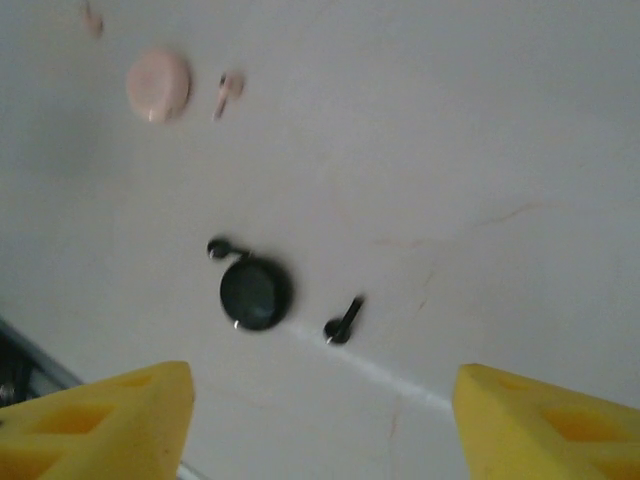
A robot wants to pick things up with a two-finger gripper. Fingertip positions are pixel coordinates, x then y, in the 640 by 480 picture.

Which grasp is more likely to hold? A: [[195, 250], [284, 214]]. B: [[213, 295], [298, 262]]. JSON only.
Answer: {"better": "B", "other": "slips"}

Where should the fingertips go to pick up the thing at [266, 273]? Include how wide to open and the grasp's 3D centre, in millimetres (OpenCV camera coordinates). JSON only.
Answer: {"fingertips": [[245, 234], [254, 340]], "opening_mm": 71, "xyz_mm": [-46, 32, 264]}

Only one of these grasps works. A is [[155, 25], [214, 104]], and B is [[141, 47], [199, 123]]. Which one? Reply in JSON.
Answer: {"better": "B", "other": "slips"}

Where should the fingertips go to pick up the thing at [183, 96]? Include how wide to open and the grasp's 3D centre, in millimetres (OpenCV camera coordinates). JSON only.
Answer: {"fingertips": [[153, 136], [180, 38]], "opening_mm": 71, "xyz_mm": [-110, -110, 283]}

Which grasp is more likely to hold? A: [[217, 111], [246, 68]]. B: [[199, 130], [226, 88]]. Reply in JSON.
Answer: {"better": "A", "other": "finger_hits_object"}

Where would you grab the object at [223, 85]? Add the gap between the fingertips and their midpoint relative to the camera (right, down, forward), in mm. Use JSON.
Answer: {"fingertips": [[222, 73], [244, 103]], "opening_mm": 28, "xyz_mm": [-56, -101, 261]}

